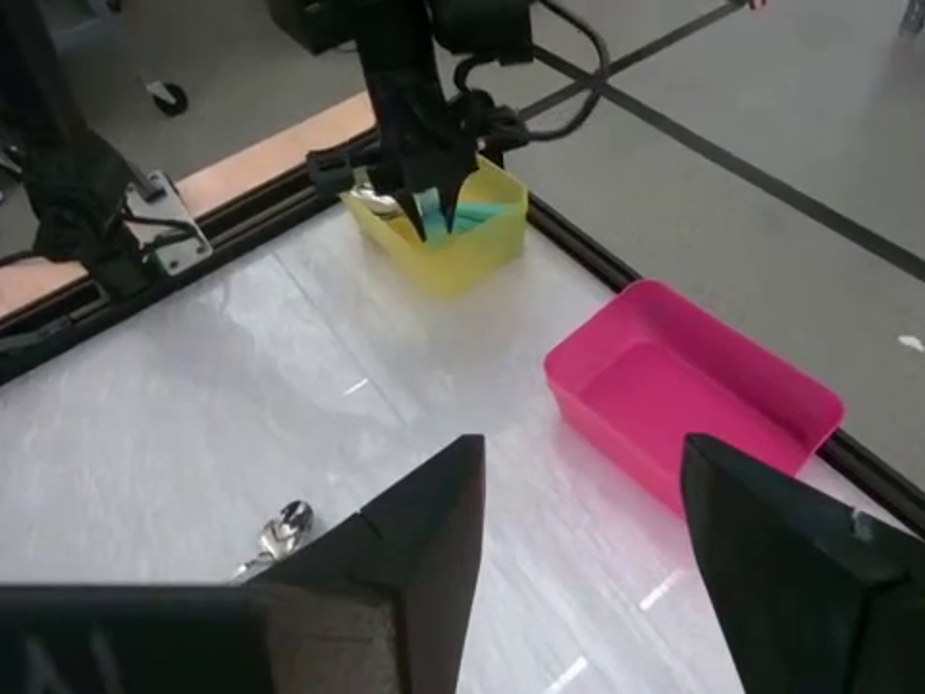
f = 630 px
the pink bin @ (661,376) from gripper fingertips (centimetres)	43.0
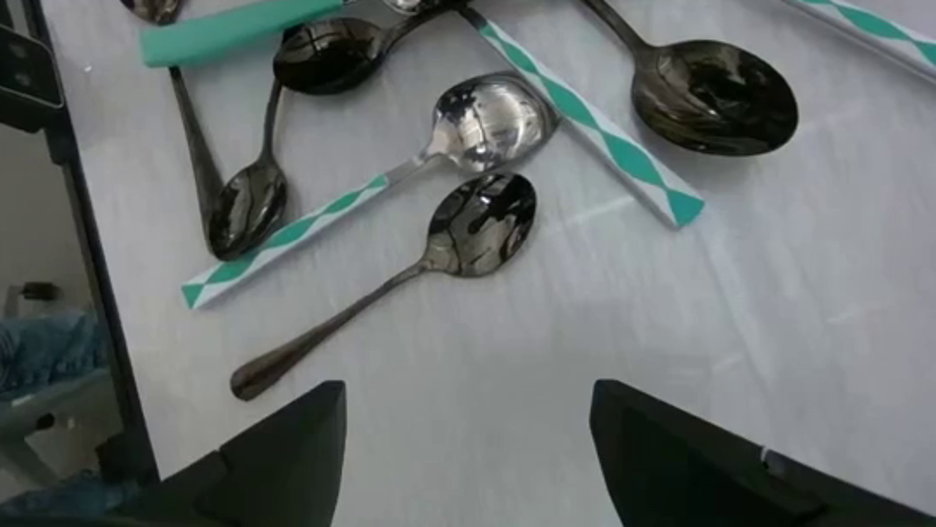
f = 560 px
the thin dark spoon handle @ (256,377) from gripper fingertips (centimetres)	19.0
